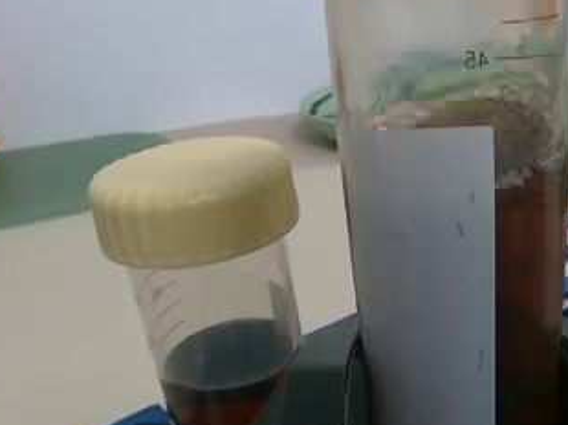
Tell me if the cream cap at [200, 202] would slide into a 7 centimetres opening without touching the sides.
yep
